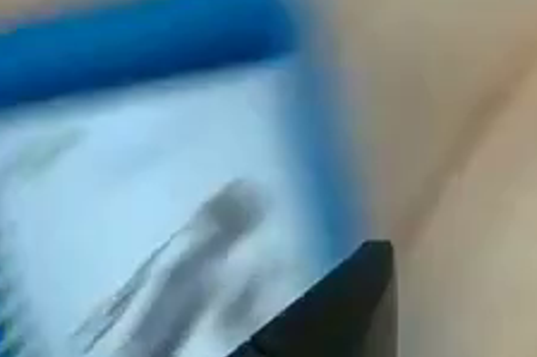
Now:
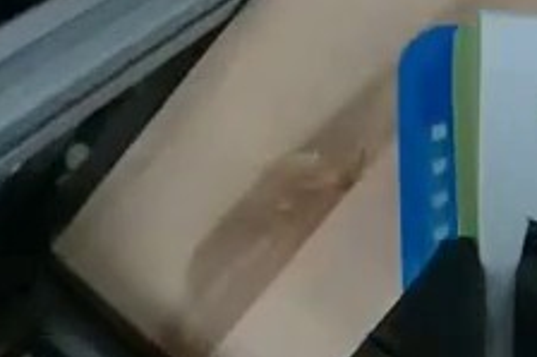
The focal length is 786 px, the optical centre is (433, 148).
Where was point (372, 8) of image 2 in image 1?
out of view
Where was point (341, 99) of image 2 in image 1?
out of view
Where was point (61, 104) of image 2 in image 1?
out of view
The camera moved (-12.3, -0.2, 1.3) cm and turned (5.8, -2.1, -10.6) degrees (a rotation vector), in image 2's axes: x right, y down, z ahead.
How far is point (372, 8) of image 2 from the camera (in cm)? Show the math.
In image 1: out of view, so can't triangulate
Estimated depth ≈ 20.7 cm
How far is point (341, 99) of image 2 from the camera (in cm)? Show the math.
In image 1: out of view, so can't triangulate
Estimated depth ≈ 20.9 cm
